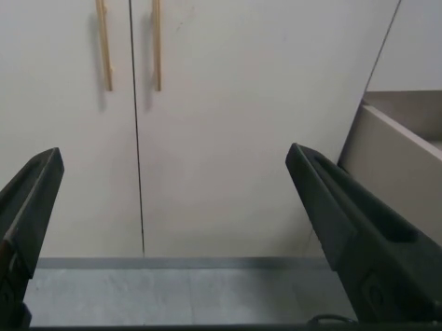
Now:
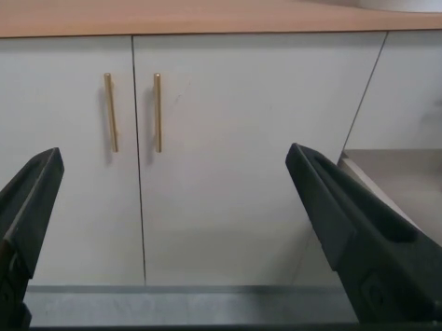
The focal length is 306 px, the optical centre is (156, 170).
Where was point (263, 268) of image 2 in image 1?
[272, 237]
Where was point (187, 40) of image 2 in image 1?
out of view
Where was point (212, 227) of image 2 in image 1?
[216, 187]
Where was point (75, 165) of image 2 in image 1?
[65, 111]
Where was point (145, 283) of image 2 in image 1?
[143, 255]
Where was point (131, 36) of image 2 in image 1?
out of view
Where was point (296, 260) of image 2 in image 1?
[307, 228]
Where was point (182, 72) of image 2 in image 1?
out of view
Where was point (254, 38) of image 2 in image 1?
out of view
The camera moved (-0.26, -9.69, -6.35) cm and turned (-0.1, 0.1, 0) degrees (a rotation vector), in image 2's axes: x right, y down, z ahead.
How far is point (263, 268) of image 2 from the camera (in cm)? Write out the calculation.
Same point in image 1: (272, 237)
Lens distortion: small
With the camera's turn undone = (272, 237) rotated by (0.1, -0.1, 0) degrees = (271, 236)
Parallax in y = 236 − 268 = -32 px
Pixels from centre = 236 − 170 = 66 px
Depth = (focal length × move down − pixels from centre × move ahead) ÷ parallax = (306 × (-9.69) − 66 × (-6.35)) ÷ (-32) = (-2965.14 − (-419.1)) ÷ (-32) = -2546.04 ÷ (-32) = 79.6 cm
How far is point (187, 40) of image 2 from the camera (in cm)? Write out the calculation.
Same point in image 1: out of view, so can't triangulate
Depth ≈ 47.5 cm
